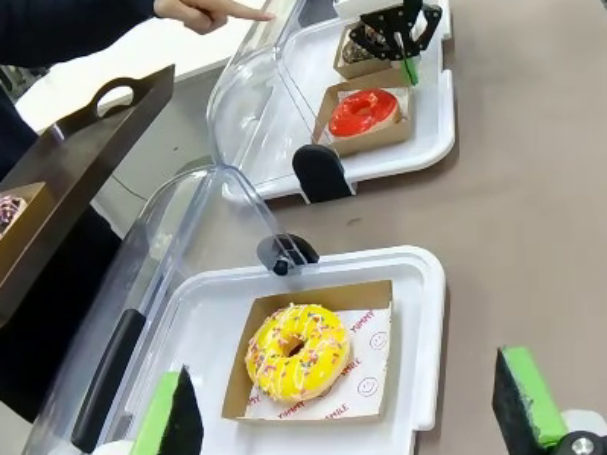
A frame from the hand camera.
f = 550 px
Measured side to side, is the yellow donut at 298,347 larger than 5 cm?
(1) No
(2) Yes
2
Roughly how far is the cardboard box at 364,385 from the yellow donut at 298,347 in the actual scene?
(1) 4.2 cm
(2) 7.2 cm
2
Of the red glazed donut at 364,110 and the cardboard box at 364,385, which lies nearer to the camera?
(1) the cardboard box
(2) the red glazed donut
1
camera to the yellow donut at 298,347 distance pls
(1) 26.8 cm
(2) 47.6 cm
2
